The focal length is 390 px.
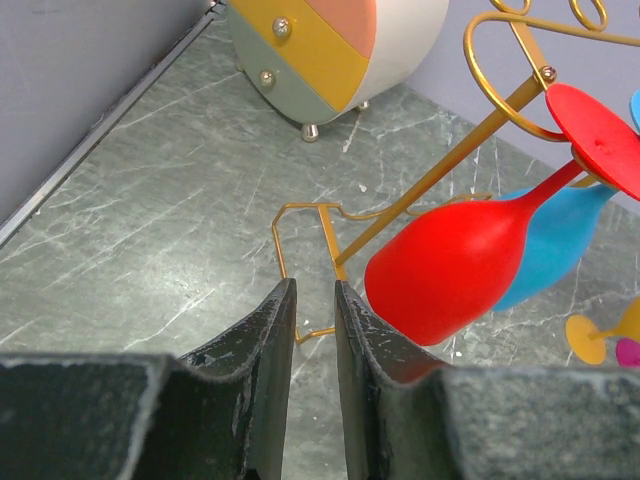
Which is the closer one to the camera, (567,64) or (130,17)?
(130,17)

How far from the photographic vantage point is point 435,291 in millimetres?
244

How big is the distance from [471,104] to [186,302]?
603 millimetres

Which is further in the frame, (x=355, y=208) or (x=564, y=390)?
(x=355, y=208)

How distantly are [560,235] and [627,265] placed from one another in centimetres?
59.1

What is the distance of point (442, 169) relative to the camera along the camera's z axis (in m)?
0.273

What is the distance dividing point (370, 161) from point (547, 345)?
1.210ft

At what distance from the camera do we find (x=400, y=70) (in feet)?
1.671

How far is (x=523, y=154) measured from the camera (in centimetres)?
74.4

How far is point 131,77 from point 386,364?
0.591 metres

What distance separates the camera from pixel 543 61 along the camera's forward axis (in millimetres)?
204

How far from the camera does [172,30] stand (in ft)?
1.935

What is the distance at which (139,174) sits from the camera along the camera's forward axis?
46.3cm

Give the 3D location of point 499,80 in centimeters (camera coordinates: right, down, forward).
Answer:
(30.6, -27.5, 65.9)

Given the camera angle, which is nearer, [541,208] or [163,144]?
[541,208]

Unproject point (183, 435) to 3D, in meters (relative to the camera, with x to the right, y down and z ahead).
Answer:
(-0.014, 0.020, 0.040)

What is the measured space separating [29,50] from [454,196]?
562 mm

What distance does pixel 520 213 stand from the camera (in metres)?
0.220

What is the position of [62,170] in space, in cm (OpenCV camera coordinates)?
(-29.2, -8.2, 44.0)

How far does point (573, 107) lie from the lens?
0.182 metres

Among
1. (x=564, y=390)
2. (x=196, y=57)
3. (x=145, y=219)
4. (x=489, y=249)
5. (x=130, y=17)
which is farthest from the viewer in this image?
(x=196, y=57)

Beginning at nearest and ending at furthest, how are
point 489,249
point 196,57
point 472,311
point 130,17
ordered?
point 489,249 → point 472,311 → point 130,17 → point 196,57

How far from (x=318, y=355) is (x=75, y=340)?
0.242 metres
